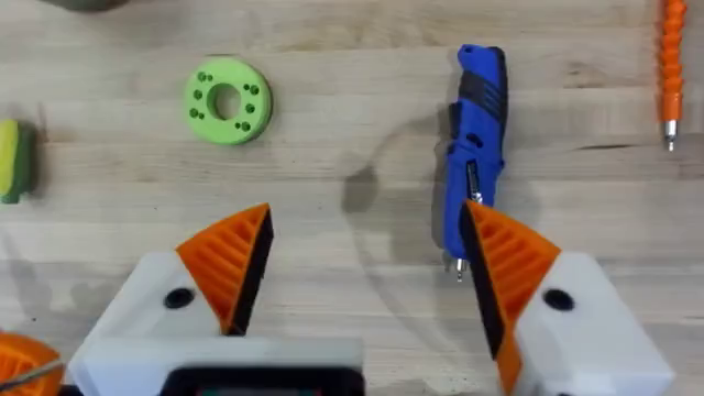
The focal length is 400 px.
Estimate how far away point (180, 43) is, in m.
0.434
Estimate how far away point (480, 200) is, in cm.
37.2
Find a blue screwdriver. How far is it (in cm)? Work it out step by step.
Location: (477, 131)
Opposite edges: (446, 160), (503, 165)
Size in pixels = √((503 - 446)² + (165 - 160)²) = 57 px
Physical size ≈ 5.3 cm
Depth = focal length · physical size / size in pixels = 400 · 5.3 / 57 = 37.2 cm
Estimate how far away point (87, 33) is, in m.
0.445
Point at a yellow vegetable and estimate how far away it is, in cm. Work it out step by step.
Location: (9, 162)
Opposite edges: (18, 120), (18, 201)
Size in pixels = 201 - 120 = 81 px
Physical size ≈ 9.0 cm
Depth = focal length · physical size / size in pixels = 400 · 9.0 / 81 = 44.4 cm
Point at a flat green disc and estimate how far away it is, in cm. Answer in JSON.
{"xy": [229, 101], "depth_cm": 43.0}
